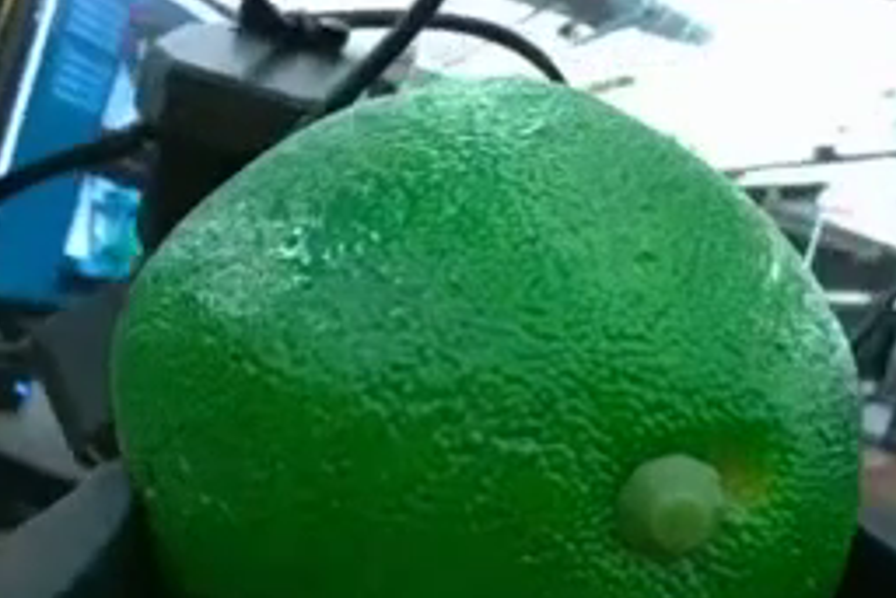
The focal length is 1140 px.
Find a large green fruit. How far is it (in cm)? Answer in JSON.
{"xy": [488, 449], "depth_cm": 7.9}
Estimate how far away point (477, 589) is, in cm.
7.9
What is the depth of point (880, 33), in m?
4.51
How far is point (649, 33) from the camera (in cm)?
462.6
